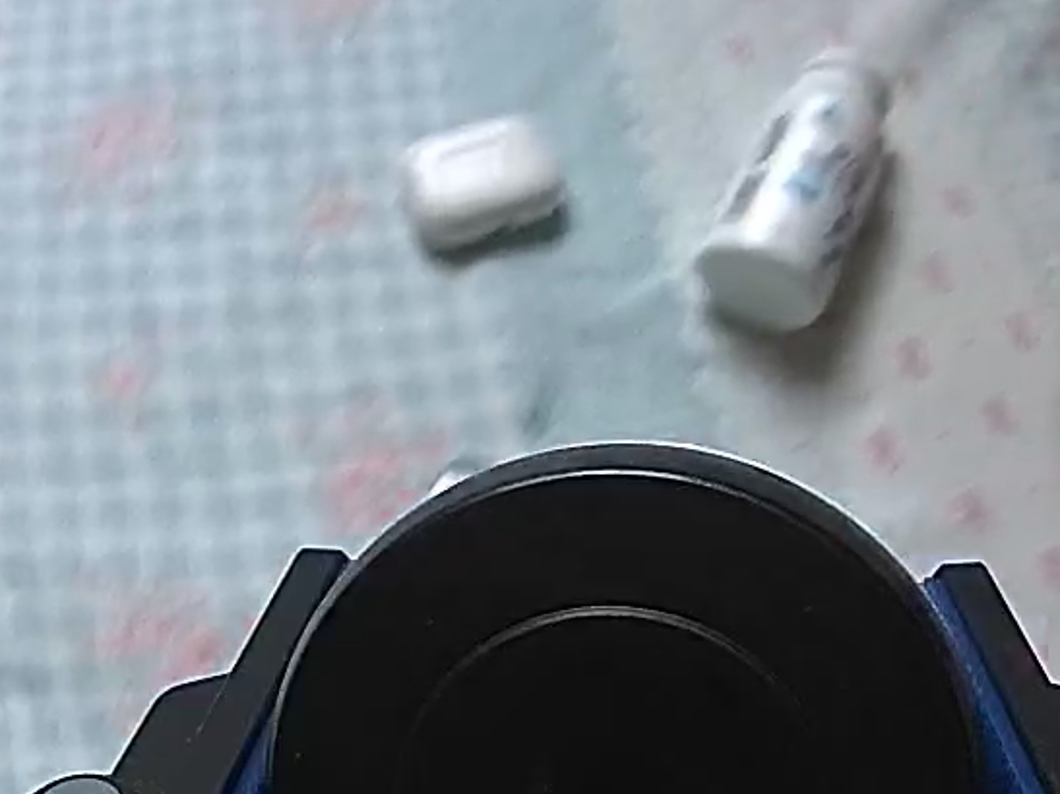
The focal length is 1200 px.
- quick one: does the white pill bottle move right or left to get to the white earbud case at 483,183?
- left
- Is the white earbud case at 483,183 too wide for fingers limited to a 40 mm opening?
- yes
